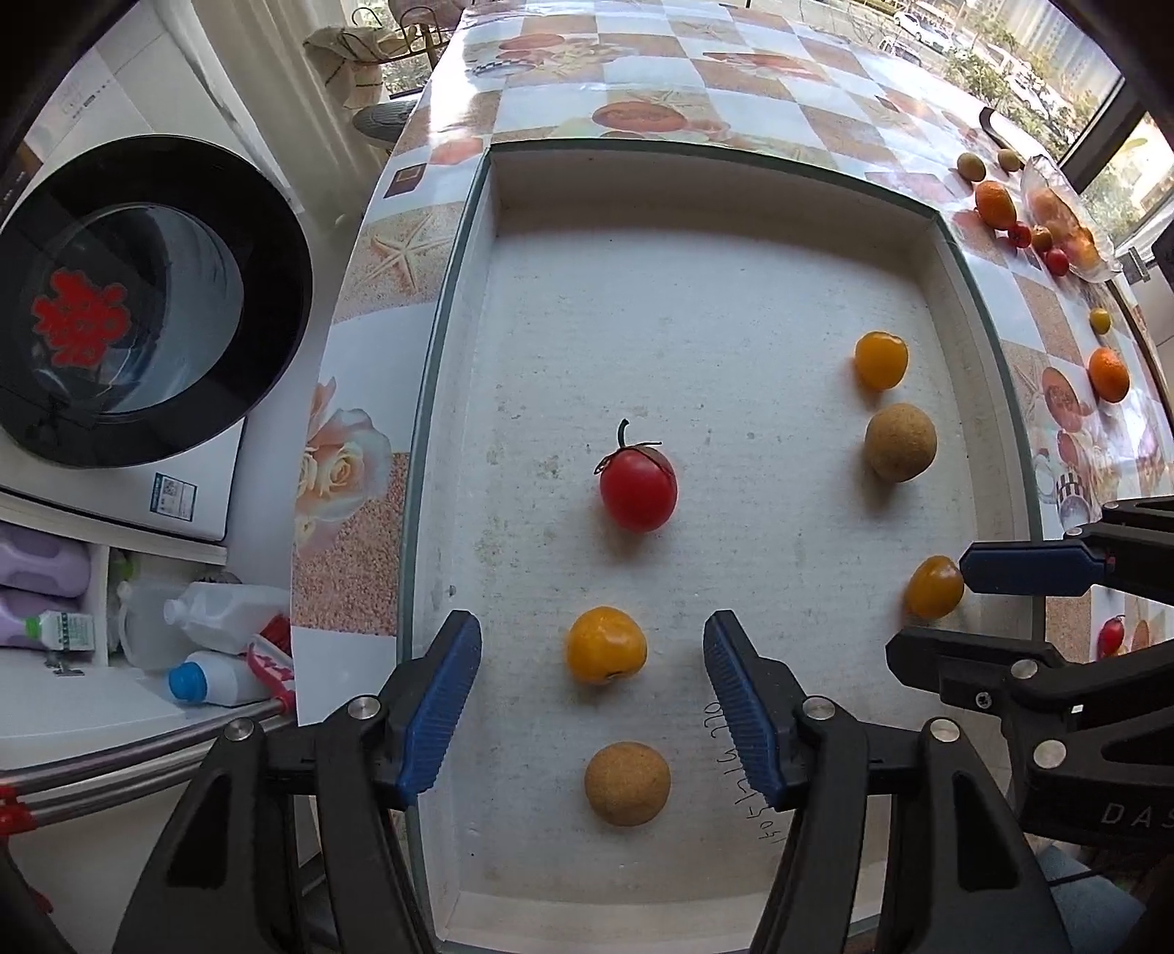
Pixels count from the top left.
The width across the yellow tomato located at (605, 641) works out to 2.2 centimetres.
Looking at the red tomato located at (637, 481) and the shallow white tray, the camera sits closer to the red tomato.
